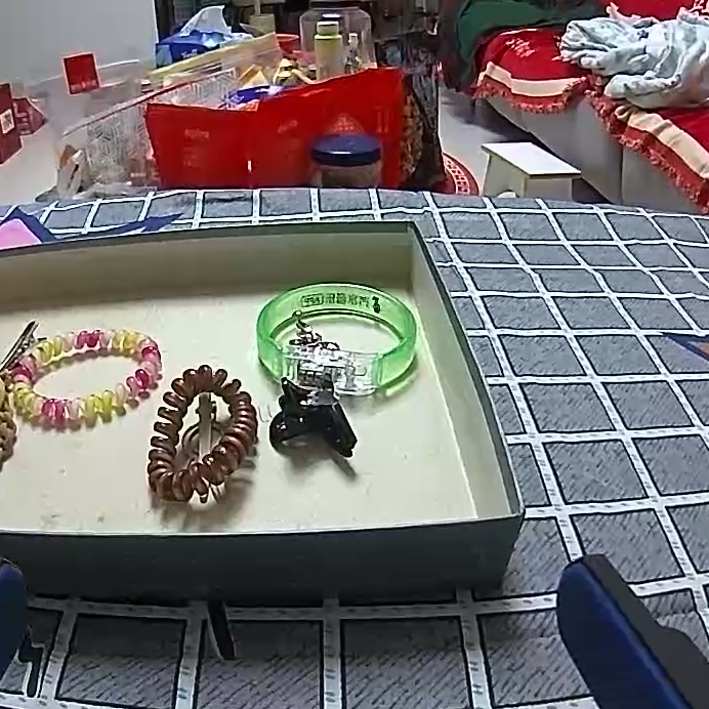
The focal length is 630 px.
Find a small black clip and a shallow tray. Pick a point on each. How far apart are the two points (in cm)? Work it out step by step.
Small black clip: pixel (308, 412), depth ≈ 24.3 cm
Shallow tray: pixel (92, 505), depth ≈ 22.8 cm
Offset across the image ≈ 8.9 cm
Depth offset = 24.3 − 22.8 = 1.5 cm
Straight-line distance = √(offset across the image² + depth offset²) = √(8.9² + 1.5²) = 9.0 cm
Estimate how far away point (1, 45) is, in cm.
395.5
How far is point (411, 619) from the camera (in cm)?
18.7
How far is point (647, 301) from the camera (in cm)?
33.0
